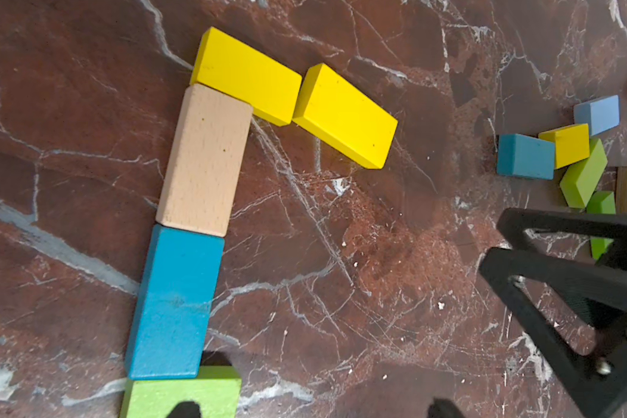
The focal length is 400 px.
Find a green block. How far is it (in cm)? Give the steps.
Location: (154, 399)
Endpoints: (121, 408), (239, 397)
Size in the image = √((239 - 121)² + (408 - 397)²) = 119 px
Physical size ≈ 5.1 cm
Depth = focal length × physical size / size in the image = 400 × 5.1 / 119 = 17.1 cm
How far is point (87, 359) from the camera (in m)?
0.17
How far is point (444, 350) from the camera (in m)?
0.29
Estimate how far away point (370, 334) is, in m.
0.26
